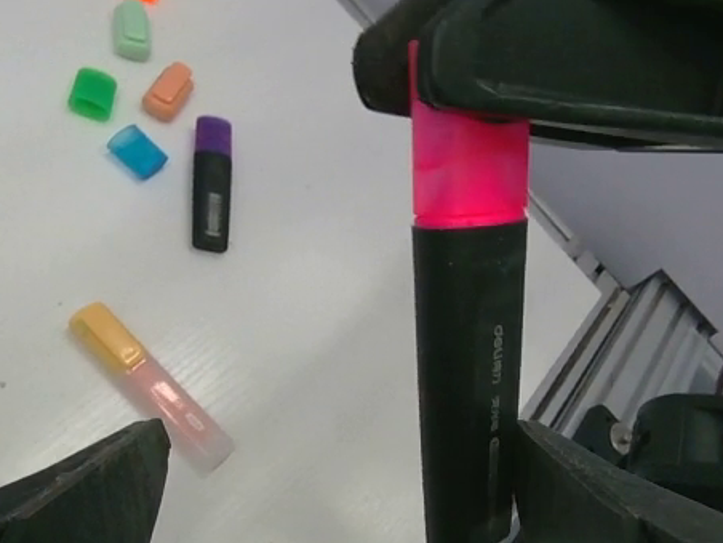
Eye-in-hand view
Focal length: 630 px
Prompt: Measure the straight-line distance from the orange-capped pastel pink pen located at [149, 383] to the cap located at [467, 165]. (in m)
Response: 0.281

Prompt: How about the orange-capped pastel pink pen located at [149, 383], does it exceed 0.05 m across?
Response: no

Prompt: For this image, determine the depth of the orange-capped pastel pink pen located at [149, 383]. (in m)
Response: 0.355

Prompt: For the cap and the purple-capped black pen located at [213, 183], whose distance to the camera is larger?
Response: purple-capped black pen

